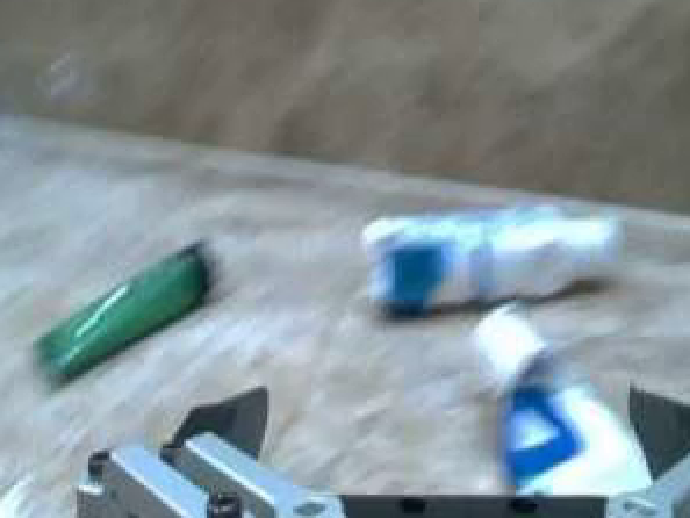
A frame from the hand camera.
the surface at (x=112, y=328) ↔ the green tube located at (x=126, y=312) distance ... 10 mm.
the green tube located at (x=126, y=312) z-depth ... 431 mm.
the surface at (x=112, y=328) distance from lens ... 426 mm.
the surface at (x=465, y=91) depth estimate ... 528 mm.
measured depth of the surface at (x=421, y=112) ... 550 mm.
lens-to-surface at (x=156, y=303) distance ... 440 mm.
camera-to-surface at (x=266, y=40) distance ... 600 mm.
